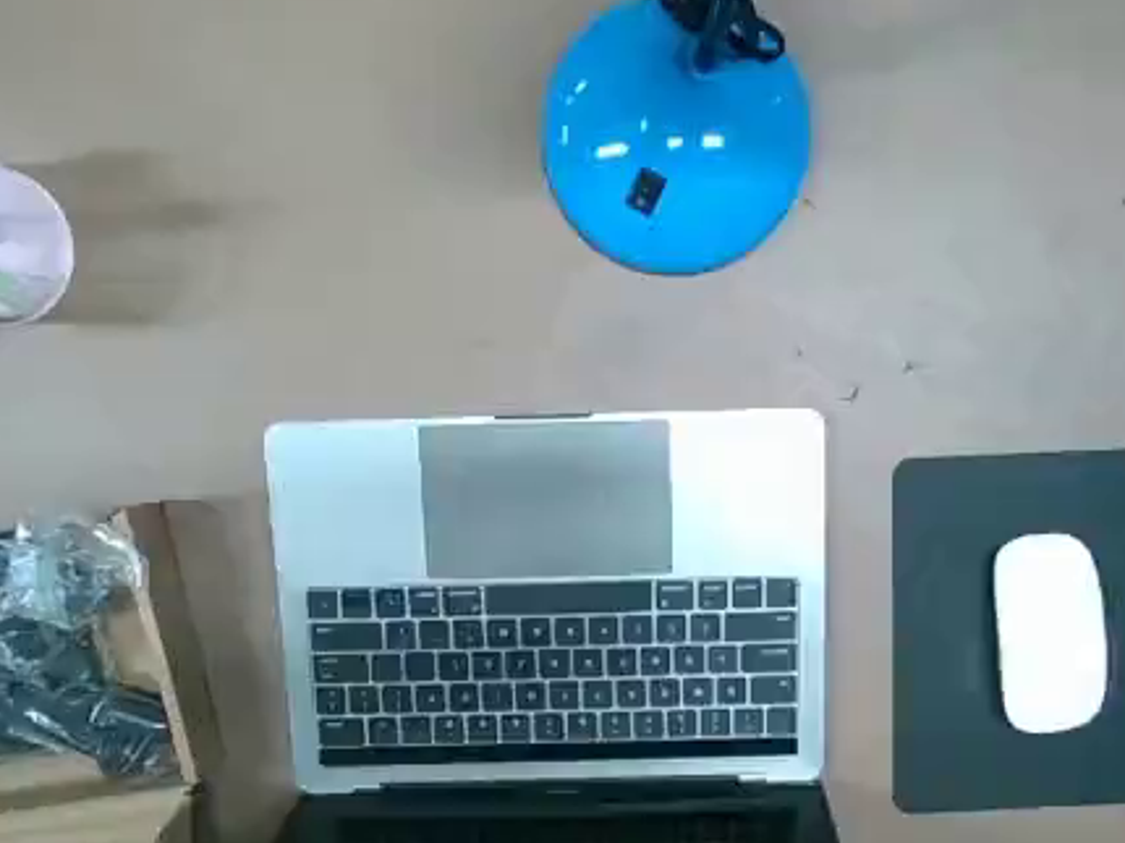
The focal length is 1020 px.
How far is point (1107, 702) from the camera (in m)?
0.582
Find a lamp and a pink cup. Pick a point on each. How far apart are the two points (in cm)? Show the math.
Lamp: at (676, 121), depth: about 52.1 cm
Pink cup: at (32, 260), depth: about 50.4 cm
Difference in the image plane: about 33.3 cm
Depth difference = 52.1 - 50.4 = 1.7 cm
Distance = sqrt(difference in the image plane^2 + depth difference^2) = sqrt(33.3^2 + 1.7^2) = 33.3 cm
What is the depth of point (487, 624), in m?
0.568
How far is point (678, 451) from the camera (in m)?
0.552
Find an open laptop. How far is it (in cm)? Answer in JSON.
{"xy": [548, 619], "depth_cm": 56.8}
